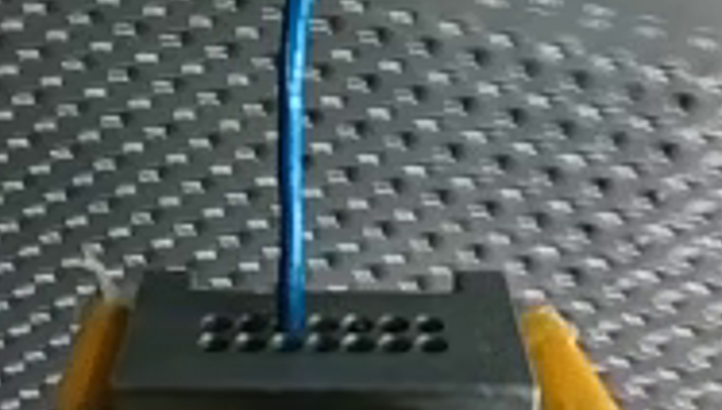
### Estimate the distance that separates the surface at [453, 71] and the surface at [445, 191]. Tell me briefly.
It comes to 2.0 in.

### In the actual world, the surface at [700, 361] is how far from the surface at [666, 206]? Tell me briefly.
That's roughly 2.7 in.

### What depth would a depth sensor at the camera report for the surface at [453, 71]? Tell me briefly.
18.1 in or so.

### What's the camera's distance to the surface at [121, 264]? Tell me briefly.
The surface at [121, 264] sits about 20.1 in away.

### How far apart are the surface at [121, 264] and the surface at [225, 133] in real space, point to point? Tell me briefly.
Estimated: 3.2 in.

### How far is the surface at [260, 145] from where the picture was taken? Tell me briefly.
Roughly 18.9 in.

